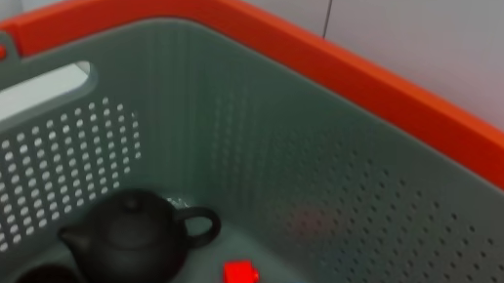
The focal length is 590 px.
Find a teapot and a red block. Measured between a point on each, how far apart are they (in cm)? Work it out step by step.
Teapot: pixel (129, 247), depth ≈ 39.2 cm
Red block: pixel (239, 275), depth ≈ 41.2 cm
Difference across the image ≈ 7.8 cm
Depth difference = 41.2 - 39.2 = 2.0 cm
Straight-line distance = √(difference across the image² + depth difference²) = √(7.8² + 2.0²) = 8.1 cm
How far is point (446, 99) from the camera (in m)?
0.32
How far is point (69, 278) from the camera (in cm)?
40.0
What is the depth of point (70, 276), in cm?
40.3
